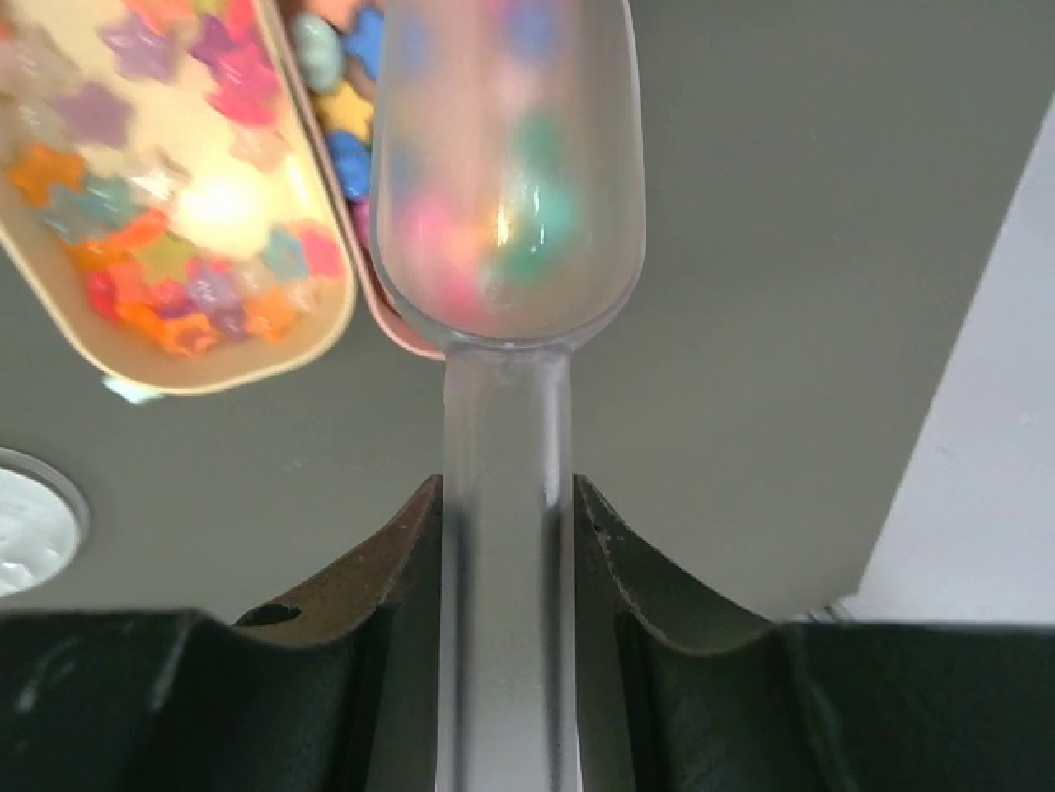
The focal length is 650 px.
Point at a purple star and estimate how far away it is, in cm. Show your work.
Location: (96, 116)
Opposite edges: (85, 140), (97, 83)
Span in pixels = sqrt((97 - 85)^2 + (140 - 83)^2) = 58 px
Physical span: about 1.9 cm
Depth = focal length * physical span / span in pixels = 650 * 1.9 / 58 = 21.3 cm
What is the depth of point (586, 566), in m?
0.09
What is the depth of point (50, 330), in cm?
26.2
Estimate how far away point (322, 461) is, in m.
0.34
